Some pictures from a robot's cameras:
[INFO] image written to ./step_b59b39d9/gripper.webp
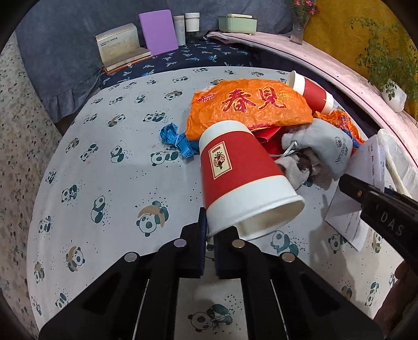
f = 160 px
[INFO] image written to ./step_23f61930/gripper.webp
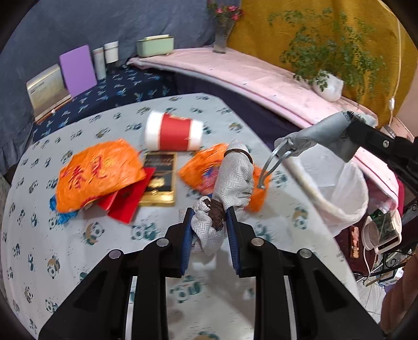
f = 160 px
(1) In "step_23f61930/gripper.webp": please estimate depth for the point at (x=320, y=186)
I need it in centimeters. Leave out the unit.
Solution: 41.6
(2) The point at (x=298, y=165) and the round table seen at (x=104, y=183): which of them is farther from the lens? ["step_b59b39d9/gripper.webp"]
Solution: round table seen at (x=104, y=183)
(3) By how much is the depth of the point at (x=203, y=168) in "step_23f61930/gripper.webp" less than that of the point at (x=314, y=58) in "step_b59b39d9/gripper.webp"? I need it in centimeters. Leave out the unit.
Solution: 17.0
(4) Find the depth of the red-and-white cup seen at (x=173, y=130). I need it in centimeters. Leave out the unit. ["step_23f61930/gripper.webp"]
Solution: 23.9
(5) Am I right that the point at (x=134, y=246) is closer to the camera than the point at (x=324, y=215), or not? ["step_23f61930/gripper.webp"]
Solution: yes
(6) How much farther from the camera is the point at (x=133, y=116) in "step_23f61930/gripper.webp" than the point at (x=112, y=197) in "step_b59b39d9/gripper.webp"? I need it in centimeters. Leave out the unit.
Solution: 18.6
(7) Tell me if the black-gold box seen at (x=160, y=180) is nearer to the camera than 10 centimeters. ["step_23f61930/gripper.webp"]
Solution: no
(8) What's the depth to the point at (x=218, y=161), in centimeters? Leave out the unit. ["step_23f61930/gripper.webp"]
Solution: 22.5
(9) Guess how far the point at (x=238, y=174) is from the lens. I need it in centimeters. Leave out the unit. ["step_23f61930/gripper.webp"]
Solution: 12.7
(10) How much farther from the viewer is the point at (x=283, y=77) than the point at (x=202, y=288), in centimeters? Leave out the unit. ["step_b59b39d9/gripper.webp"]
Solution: 23.1
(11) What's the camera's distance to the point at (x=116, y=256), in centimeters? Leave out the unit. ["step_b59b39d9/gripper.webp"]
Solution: 12.1
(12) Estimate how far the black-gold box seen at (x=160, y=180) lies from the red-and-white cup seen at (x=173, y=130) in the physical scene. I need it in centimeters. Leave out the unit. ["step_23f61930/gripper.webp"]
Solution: 7.8
